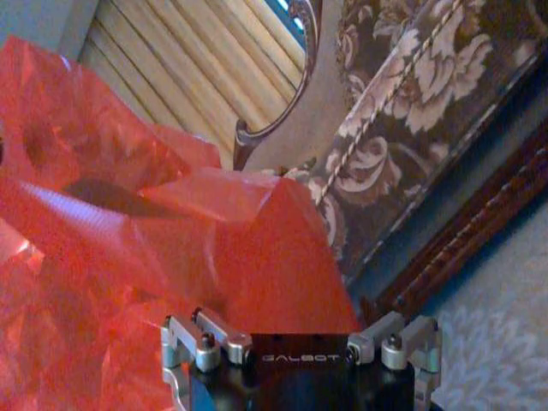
The z-distance from the camera to the spot at pixel (403, 122) is 0.60 m.
Seen from the camera, the spot at pixel (419, 279) lies at a depth of 0.73 m.
From the viewpoint of this photo, the spot at pixel (119, 19) is 2.26 m away.
Between the spot at pixel (314, 26) and the spot at pixel (443, 235), the object deeper in the scene is the spot at pixel (314, 26).
Measured from the camera, the spot at pixel (107, 59) is 2.35 m away.
The actual distance between the spot at pixel (443, 235) and the spot at pixel (107, 59) is close to 2.69 m.
The actual distance between the spot at pixel (119, 19) and the spot at pixel (195, 124) is close to 0.88 m.
